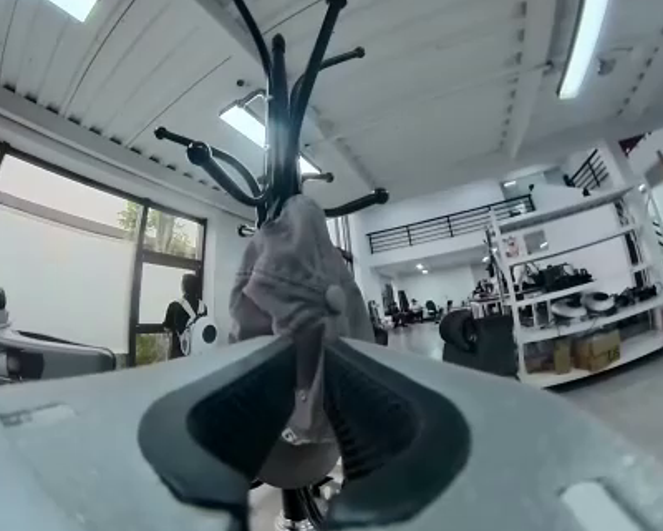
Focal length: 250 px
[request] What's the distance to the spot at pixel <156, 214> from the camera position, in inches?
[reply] Roughly 102.5 in
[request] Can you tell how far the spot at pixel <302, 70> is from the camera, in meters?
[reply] Roughly 1.450 m
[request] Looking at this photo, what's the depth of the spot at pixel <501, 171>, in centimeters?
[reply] Roughly 272.7 cm
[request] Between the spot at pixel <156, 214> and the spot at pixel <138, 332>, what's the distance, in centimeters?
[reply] Roughly 139.2 cm
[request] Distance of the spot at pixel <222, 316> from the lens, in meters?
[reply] Roughly 2.962 m
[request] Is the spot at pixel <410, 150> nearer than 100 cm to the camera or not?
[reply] No
